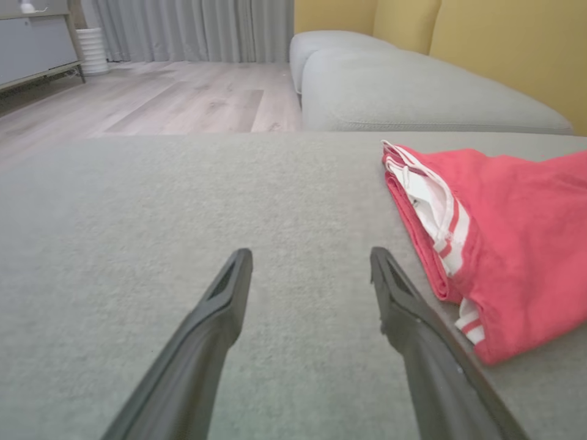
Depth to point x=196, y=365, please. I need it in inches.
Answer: 2.5 inches
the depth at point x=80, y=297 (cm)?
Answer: 17.3 centimetres
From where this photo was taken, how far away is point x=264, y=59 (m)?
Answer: 3.273 metres
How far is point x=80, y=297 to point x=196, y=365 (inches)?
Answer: 5.9 inches
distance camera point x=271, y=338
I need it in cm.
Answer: 14.9 centimetres
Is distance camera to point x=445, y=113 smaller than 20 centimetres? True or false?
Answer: False
